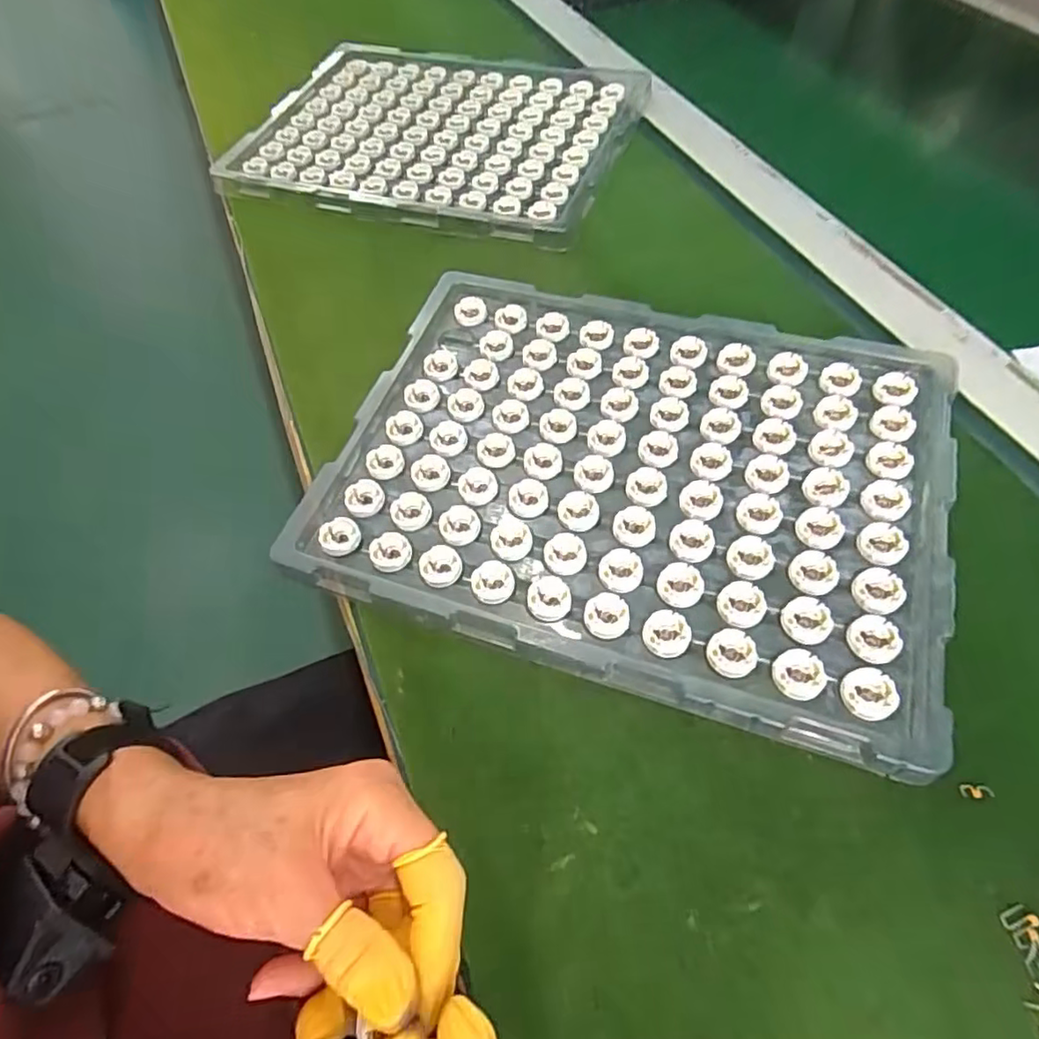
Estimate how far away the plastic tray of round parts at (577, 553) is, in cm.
36.5
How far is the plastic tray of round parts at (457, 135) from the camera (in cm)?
57.9
